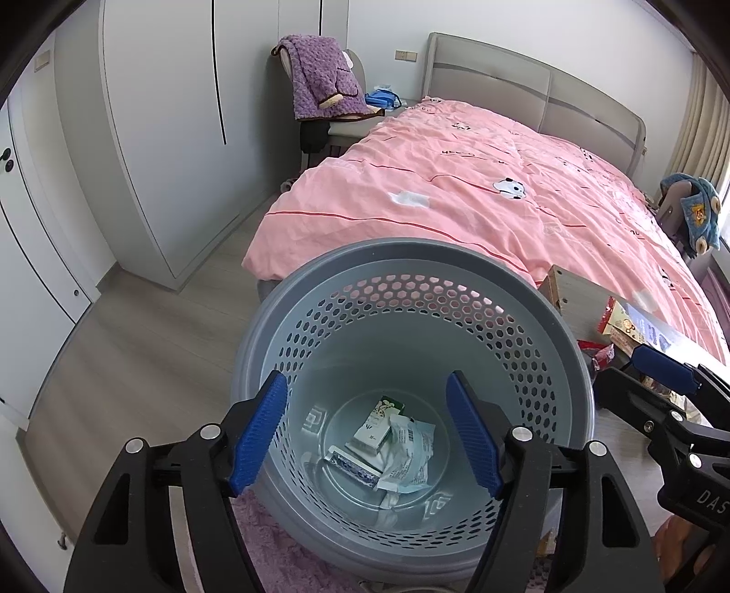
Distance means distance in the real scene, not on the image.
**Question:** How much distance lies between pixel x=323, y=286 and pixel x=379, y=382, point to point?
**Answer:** approximately 0.21 meters

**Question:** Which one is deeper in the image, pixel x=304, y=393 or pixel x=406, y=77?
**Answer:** pixel x=406, y=77

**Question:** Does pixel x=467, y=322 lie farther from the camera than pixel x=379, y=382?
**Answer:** nope

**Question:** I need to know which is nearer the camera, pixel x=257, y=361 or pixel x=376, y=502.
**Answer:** pixel x=257, y=361

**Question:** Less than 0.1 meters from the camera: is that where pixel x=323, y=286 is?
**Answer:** nope

